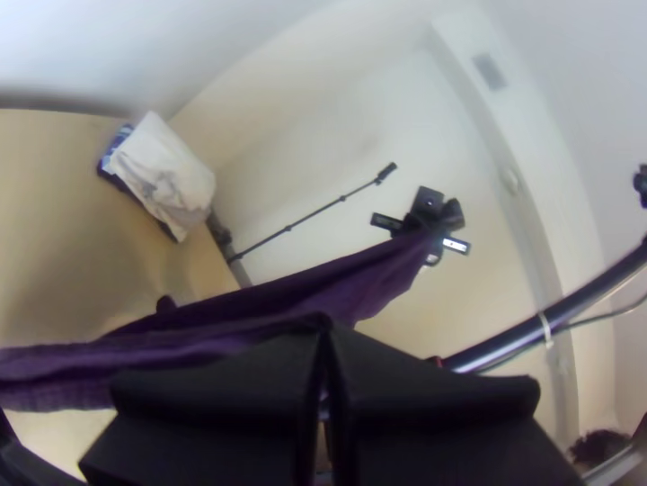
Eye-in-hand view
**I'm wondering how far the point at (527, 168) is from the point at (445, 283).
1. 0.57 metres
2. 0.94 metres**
2

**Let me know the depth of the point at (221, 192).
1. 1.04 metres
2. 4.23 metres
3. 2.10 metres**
3

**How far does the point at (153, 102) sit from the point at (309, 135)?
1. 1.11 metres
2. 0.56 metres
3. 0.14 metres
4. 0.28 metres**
1

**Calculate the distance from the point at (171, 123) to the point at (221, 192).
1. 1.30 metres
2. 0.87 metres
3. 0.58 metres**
2

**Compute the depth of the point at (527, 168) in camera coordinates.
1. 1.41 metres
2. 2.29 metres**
1

